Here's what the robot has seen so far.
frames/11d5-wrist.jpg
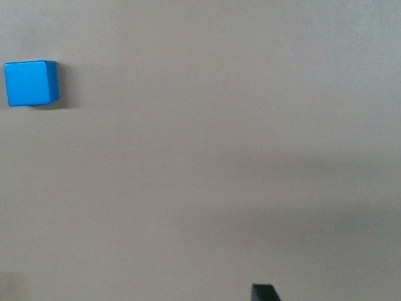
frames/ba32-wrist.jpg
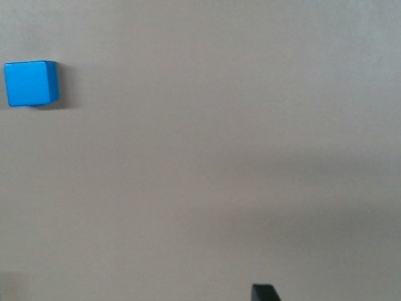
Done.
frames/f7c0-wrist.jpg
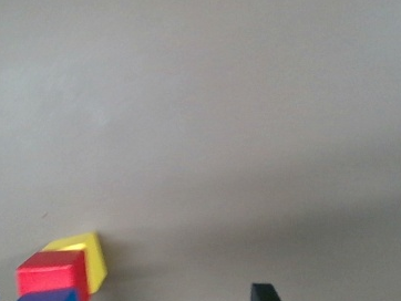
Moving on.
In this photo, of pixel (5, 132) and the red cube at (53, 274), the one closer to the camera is the red cube at (53, 274).
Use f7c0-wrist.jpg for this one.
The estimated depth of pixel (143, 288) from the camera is 44.6 centimetres.
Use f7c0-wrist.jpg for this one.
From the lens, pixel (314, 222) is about 44.5 centimetres away.
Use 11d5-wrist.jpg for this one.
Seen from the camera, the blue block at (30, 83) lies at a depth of 46.3 centimetres.
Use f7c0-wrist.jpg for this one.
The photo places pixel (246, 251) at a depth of 44.6 centimetres.
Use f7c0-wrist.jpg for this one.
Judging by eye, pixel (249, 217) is 44.3 centimetres from the camera.
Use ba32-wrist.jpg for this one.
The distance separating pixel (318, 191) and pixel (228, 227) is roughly 12.6 centimetres.
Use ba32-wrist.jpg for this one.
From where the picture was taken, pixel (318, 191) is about 57.9 centimetres away.
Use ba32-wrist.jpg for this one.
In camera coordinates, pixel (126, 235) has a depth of 56.4 centimetres.
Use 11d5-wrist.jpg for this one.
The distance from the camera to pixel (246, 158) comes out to 56.0 centimetres.
